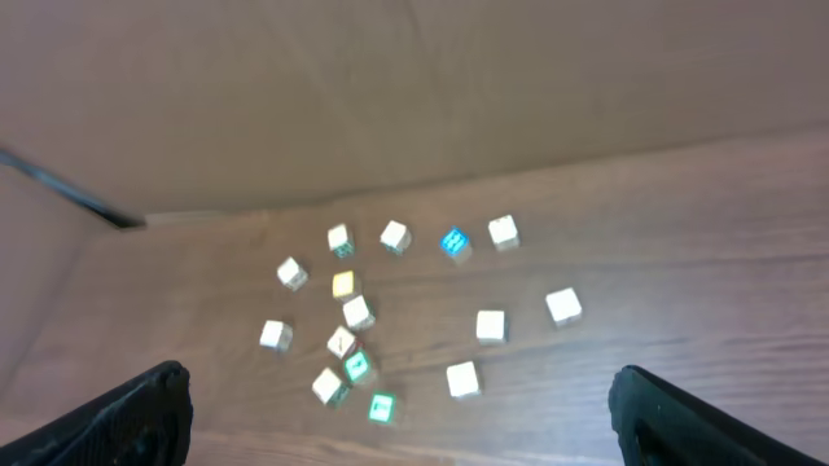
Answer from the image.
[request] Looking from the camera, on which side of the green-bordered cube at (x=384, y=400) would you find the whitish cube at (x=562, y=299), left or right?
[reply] right
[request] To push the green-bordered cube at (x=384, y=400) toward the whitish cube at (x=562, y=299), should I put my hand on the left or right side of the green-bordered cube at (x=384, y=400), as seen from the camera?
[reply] left
